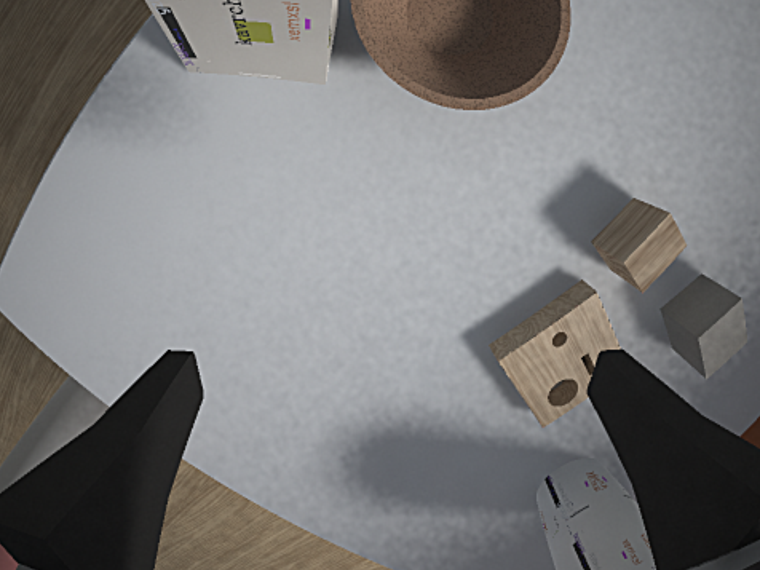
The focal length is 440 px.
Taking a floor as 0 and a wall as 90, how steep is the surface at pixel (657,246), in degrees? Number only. 0
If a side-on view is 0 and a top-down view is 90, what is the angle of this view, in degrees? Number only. 67
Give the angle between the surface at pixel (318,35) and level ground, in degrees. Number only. 69
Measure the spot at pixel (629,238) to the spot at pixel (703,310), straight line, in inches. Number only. 3.2
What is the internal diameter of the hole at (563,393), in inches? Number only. 0.8
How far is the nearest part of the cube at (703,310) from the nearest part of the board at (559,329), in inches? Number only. 1.6
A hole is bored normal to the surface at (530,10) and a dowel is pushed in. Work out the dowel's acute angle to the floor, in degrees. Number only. 37
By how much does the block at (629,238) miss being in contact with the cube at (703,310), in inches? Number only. 2.1
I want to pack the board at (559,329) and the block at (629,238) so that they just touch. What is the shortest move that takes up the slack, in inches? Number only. 0.7
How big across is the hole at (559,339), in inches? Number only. 0.4
